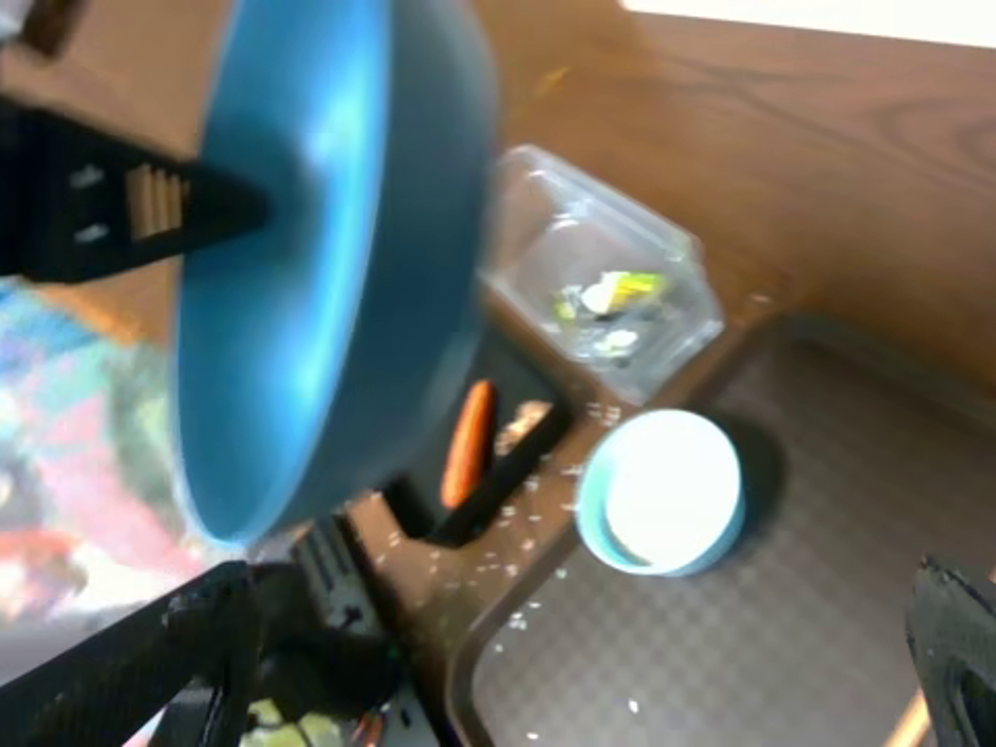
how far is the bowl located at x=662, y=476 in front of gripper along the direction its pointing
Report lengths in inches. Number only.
13.9
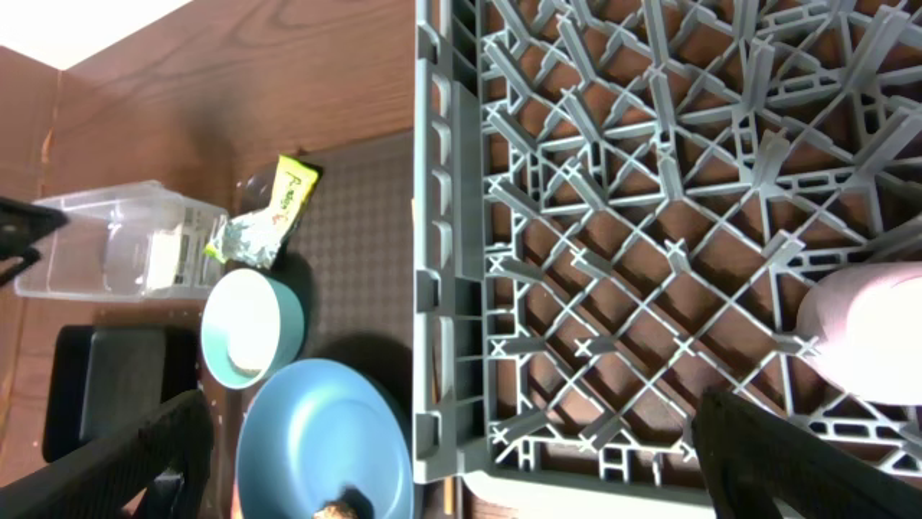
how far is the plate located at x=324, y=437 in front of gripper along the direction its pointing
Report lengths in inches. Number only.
10.5
